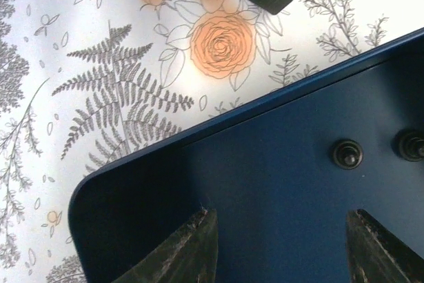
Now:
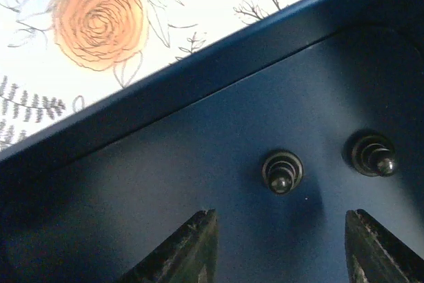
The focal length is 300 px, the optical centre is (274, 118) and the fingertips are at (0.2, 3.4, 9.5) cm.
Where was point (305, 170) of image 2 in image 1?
[364, 153]
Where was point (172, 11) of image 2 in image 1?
[273, 39]
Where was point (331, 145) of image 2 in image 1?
[383, 138]
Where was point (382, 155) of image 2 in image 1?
[421, 144]
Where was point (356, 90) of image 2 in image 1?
[402, 99]
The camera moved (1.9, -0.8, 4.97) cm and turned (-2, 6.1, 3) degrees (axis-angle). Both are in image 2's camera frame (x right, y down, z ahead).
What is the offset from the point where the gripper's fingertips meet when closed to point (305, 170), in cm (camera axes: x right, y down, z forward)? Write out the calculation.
Match in image 1: (364, 153)
Lens distortion: small
With the camera's turn undone = (364, 153) rotated by (2, -6.1, -3) degrees = (331, 138)
Disparity in y = 138 − 170 = -32 px
Pixels from centre = 138 − 118 = 20 px
Depth = (focal length × move down − pixels from centre × move ahead) / disparity = (300 × (-0.8) − 20 × 4.97) / (-32) = (-240 − 99.4) / (-32) = -339.4 / (-32) = 10.6 cm
Right of the camera = (x − centre x) × depth / focal length = (305 − 274) × 10.6 / 300 = 1.1 cm
Down from the camera = (y − centre y) × depth / focal length = (170 − 118) × 10.6 / 300 = 1.8 cm
From the fingertips = (right, down, depth) − fingertips = (1.1, 1.8, 10.6) − (0.2, 3.4, 9.5) = (0.9, -1.6, 1.1) cm
Between the fingers? no
